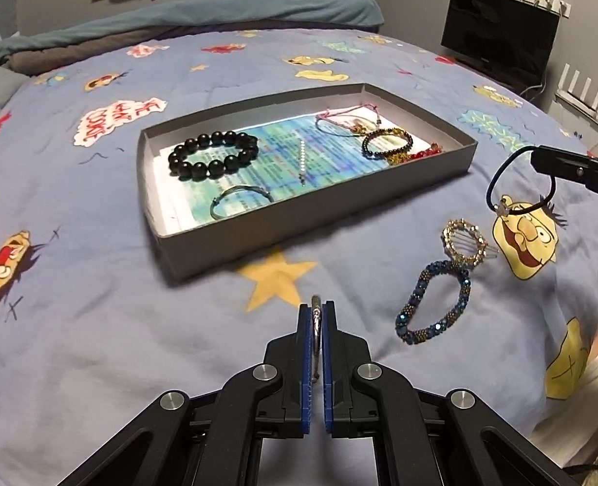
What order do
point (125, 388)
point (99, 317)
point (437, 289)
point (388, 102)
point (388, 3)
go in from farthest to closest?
point (388, 3) > point (388, 102) > point (437, 289) > point (99, 317) > point (125, 388)

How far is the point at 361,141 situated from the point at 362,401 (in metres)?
0.290

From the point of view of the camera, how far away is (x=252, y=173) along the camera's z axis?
0.261 meters

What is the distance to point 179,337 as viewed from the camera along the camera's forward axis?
155 mm

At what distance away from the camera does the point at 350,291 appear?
0.614 feet

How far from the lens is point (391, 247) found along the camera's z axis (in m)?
0.207

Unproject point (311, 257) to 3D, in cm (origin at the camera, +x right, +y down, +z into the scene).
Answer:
(0.8, 1.0, 19.8)

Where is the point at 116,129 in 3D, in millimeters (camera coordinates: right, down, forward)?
(-252, -153, 334)

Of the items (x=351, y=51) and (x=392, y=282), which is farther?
(x=351, y=51)

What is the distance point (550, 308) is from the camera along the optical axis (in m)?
0.180

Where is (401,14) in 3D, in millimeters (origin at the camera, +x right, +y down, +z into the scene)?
(760, -1775, 1725)

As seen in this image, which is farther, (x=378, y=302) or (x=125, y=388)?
(x=378, y=302)

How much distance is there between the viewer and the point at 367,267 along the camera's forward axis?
0.197m

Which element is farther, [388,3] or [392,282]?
[388,3]

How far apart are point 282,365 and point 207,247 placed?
0.342 feet

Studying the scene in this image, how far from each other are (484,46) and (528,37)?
0.301 metres

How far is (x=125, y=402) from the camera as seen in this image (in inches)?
4.89

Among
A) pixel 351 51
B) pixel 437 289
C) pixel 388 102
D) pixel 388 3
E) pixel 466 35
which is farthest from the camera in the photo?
pixel 388 3

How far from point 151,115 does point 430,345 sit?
0.429m

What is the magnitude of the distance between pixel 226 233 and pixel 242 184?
0.089 meters

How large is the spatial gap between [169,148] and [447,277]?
11.63 inches

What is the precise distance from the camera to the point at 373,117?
355mm

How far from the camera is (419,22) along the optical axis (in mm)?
1594
